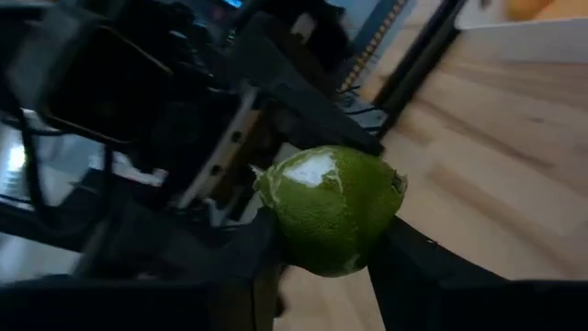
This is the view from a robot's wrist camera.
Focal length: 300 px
From the camera's viewpoint, is the spot at (267, 302) closer in than the spot at (163, 181)?
[A] Yes
[B] No
=> [A] Yes
Please report the distance between the lens and the spot at (424, 251).
[A] 2.8 inches
[B] 1.6 inches
[C] 8.7 inches
[D] 4.9 inches
=> [A] 2.8 inches
Estimate depth: the spot at (506, 201).
[A] 12.1 inches
[B] 47.6 inches
[C] 24.0 inches
=> [A] 12.1 inches
Which has the larger distance to the camera, the spot at (430, 104) or the spot at (260, 256)?
[A] the spot at (260, 256)
[B] the spot at (430, 104)
=> [B] the spot at (430, 104)
